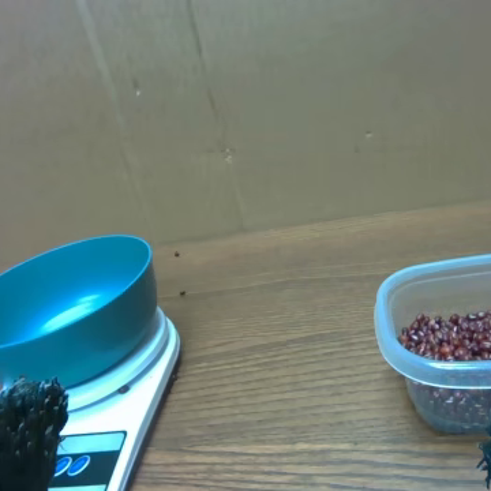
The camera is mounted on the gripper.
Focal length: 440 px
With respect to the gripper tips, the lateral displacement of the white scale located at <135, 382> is 12.1 centimetres to the left.
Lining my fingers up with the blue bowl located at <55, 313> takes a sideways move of 22.6 centimetres to the left.
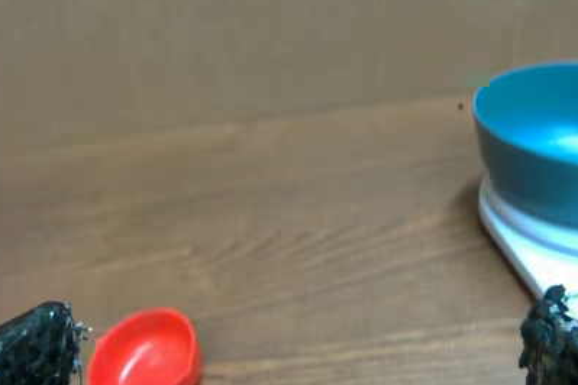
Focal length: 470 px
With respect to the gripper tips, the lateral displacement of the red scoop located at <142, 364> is 10.1 centimetres to the left.
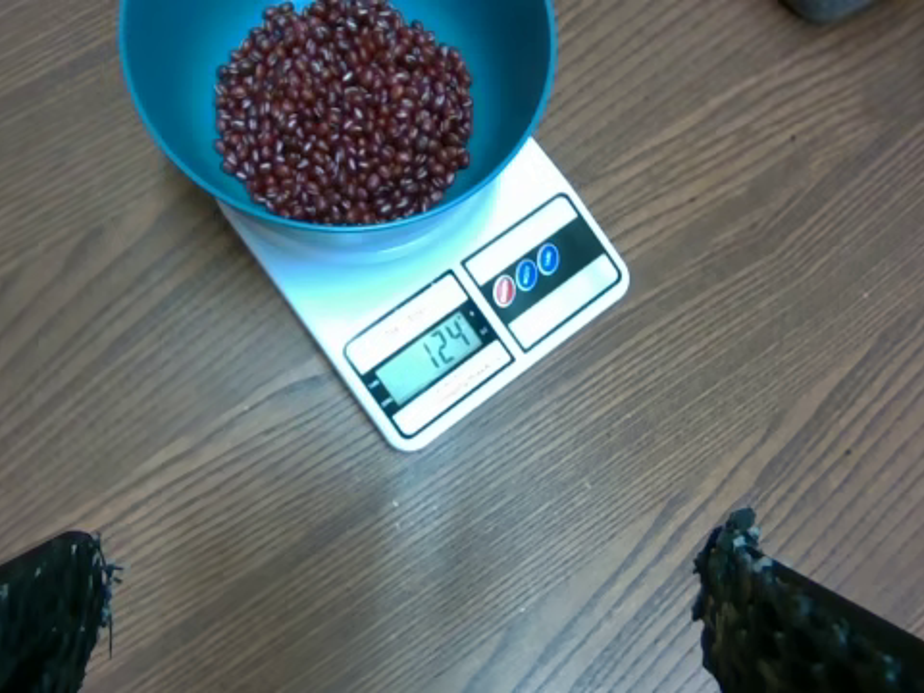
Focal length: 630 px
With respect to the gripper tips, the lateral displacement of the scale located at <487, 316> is 3.8 centimetres to the right.
